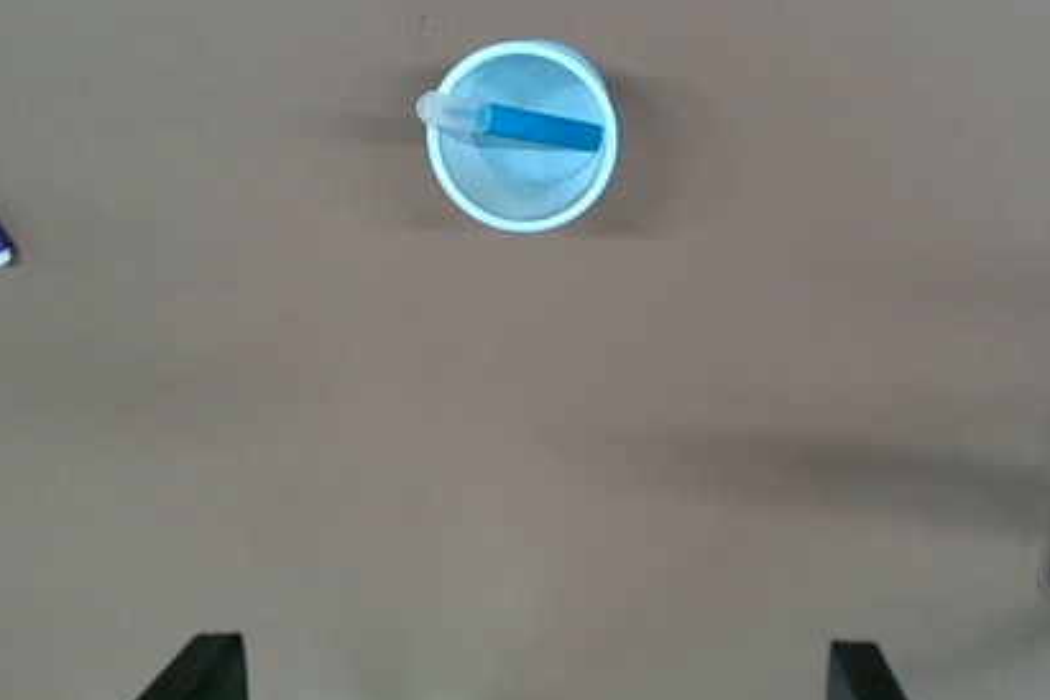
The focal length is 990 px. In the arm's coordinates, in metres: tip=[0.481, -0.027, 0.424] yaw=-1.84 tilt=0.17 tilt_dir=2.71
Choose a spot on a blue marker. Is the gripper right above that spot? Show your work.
Blue marker: at (530, 126)
Going straight down, the gripper lands at: (606, 197)
Offset right in the picture ~ -0.037 m
Offset up in the picture ~ 0.048 m
Picture right, in the arm's axes = (cos(yaw), sin(yaw)) = (cos(-1.84), sin(-1.84)) = (-0.266, -0.964)
Picture up, in the arm's axes = (-sin(yaw), cos(yaw)) = (0.964, -0.266)
Move = offset right * picture right + offset up * picture up = -0.037 * (-0.266, -0.964) + 0.048 * (0.964, -0.266) = (0.056, 0.023) m
Goal = tip + move = (0.481, -0.027) + (0.056, 0.023) = (0.537, -0.004) m
Length of the move = sqrt(0.056**2 + 0.023**2) = 0.061 m
Lined up (within 0.02 m)? 0.061 >= 0.02, so no
